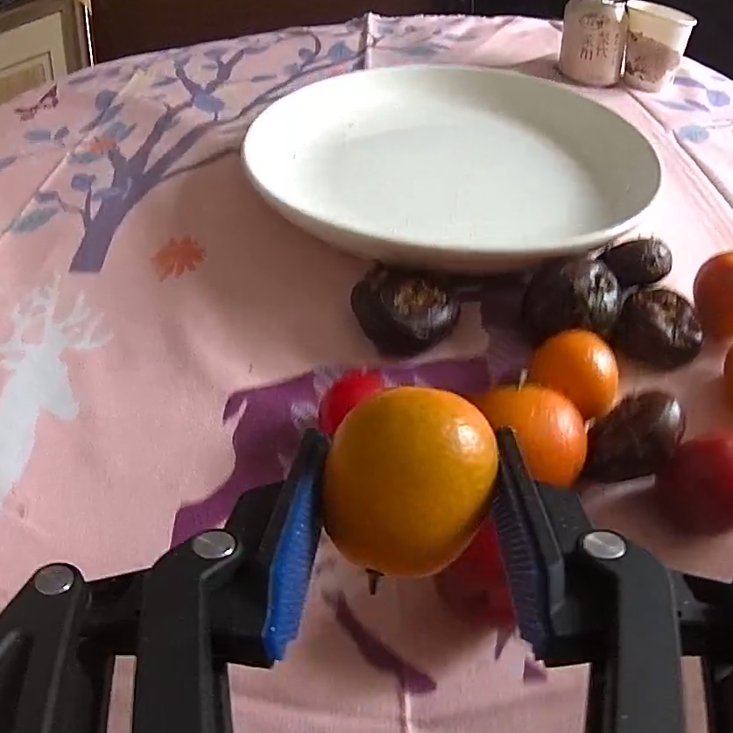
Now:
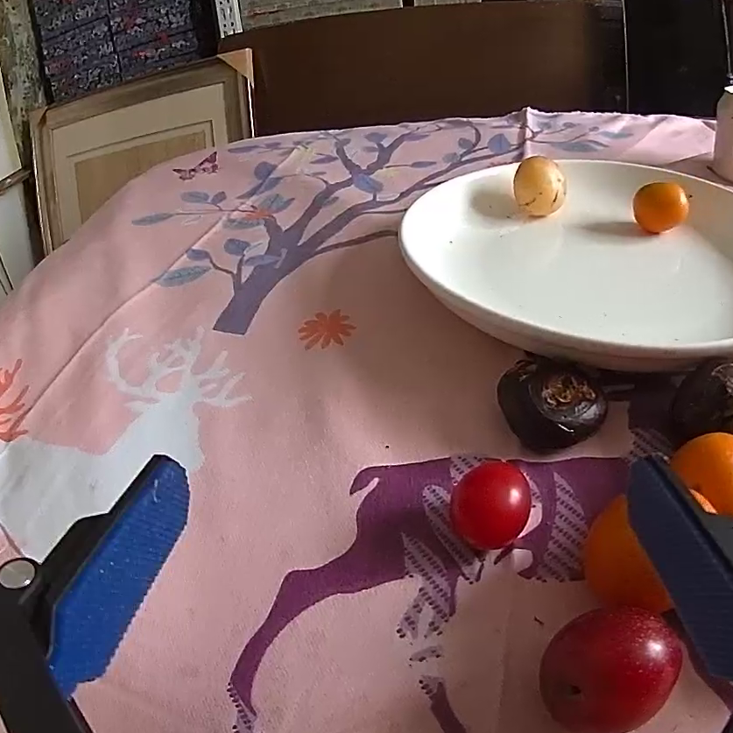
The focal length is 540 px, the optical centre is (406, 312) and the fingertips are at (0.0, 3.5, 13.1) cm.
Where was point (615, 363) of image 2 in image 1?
[463, 267]
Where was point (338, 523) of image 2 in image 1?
[215, 450]
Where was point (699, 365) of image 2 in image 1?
[547, 263]
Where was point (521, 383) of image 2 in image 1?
[373, 292]
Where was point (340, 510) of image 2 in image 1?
[215, 437]
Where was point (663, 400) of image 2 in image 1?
[514, 298]
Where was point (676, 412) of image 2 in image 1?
[527, 308]
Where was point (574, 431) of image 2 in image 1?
[429, 336]
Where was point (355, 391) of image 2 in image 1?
[213, 315]
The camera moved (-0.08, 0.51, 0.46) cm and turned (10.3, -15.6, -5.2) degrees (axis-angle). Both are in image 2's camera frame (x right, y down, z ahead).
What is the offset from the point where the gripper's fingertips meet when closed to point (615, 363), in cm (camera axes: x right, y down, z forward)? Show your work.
Match in image 1: (463, 267)
Lens distortion: too large to triangulate
Depth by eye ≈ 21.8 cm
Right of the camera ≈ 8.9 cm
Down from the camera ≈ 2.2 cm
From the fingertips = (right, down, depth) - fingertips = (8.9, 2.2, 21.8) - (0.0, 3.5, 13.1) = (8.9, -1.3, 8.7) cm
Between the fingers? no
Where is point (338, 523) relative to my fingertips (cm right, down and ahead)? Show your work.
Match in image 1: (215, 450)
Lens distortion: too large to triangulate
Depth by eye ≈ 19.3 cm
Right of the camera ≈ -2.6 cm
Down from the camera ≈ 8.0 cm
From the fingertips = (right, down, depth) - fingertips = (-2.6, 8.0, 19.3) - (0.0, 3.5, 13.1) = (-2.6, 4.5, 6.2) cm
Between the fingers? no
